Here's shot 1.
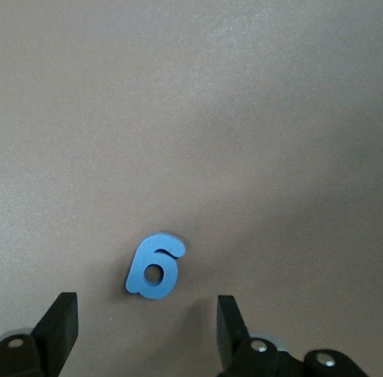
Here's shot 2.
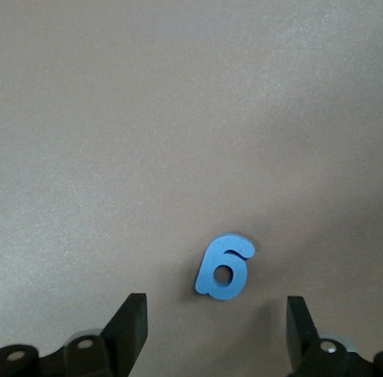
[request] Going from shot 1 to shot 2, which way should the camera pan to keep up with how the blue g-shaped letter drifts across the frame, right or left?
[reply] right
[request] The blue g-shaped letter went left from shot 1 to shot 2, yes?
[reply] no
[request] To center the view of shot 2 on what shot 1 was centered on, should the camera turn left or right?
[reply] right
